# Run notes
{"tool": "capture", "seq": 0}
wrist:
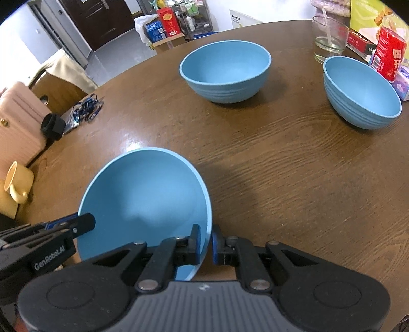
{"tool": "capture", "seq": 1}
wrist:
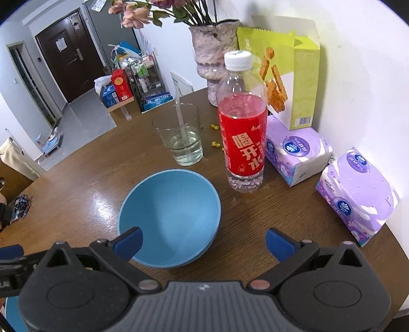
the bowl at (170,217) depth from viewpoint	32.6 centimeters
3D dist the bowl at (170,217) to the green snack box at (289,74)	31.2 centimeters
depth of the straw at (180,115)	36.4 centimeters
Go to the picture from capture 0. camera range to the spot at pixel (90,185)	17.5 centimeters
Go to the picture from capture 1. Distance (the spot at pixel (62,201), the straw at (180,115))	39.8 centimeters
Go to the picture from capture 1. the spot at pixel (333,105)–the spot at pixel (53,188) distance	77.3 centimeters
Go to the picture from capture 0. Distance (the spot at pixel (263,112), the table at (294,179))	12.8 centimeters
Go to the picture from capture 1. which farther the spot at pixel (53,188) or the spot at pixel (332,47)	the spot at pixel (53,188)
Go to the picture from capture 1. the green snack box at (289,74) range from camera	24.2 centimeters
